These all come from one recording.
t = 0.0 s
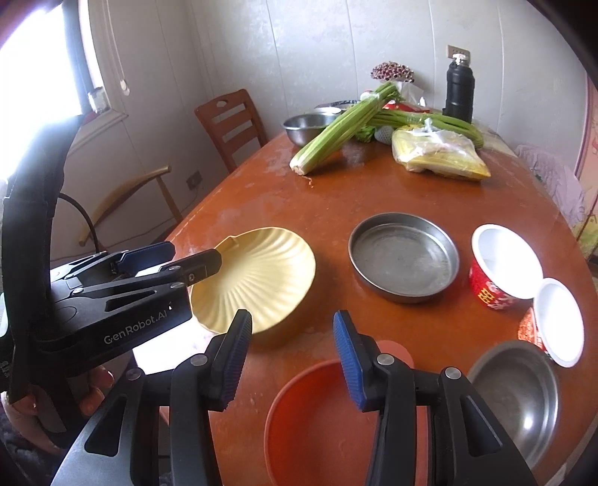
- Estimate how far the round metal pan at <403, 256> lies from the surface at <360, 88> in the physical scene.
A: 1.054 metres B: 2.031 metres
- A
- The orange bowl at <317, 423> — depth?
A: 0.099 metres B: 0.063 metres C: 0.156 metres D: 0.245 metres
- C
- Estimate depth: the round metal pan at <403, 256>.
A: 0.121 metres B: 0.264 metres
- B
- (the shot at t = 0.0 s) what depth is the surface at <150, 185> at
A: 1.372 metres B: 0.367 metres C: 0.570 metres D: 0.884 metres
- D
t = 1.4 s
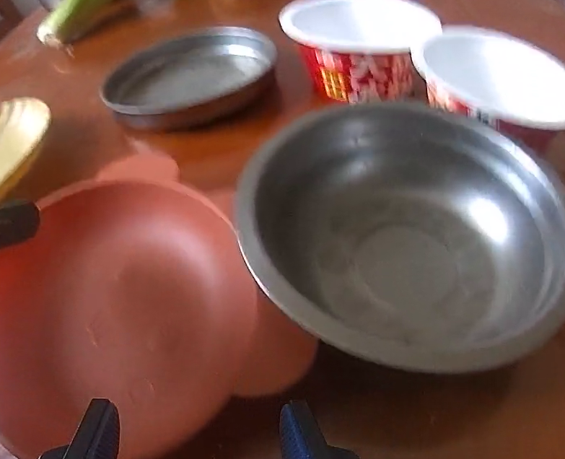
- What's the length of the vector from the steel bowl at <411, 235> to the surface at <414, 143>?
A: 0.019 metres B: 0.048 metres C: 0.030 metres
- B
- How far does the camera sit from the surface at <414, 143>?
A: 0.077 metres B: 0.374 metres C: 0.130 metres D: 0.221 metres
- D
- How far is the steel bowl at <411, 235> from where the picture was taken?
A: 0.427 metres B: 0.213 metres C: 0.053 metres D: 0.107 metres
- B
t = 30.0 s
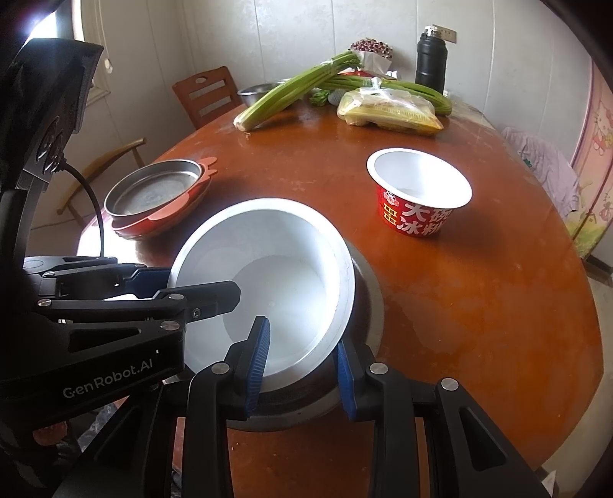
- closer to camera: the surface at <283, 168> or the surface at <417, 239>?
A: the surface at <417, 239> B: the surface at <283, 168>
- A
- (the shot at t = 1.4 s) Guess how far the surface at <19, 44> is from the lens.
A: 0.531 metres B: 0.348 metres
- A
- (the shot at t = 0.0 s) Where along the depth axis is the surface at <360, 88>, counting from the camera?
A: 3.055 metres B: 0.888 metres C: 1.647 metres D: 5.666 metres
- B
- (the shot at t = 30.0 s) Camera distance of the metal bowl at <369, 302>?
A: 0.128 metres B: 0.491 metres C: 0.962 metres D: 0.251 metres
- A
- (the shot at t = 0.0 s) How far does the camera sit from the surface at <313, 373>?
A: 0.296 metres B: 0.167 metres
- B
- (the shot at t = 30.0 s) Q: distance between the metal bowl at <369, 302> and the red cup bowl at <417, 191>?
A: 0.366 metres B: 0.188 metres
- B
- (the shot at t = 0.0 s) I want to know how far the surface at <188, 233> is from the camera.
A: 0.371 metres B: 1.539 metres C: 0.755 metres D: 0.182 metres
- A
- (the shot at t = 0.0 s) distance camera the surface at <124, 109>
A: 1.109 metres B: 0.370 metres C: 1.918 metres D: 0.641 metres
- D
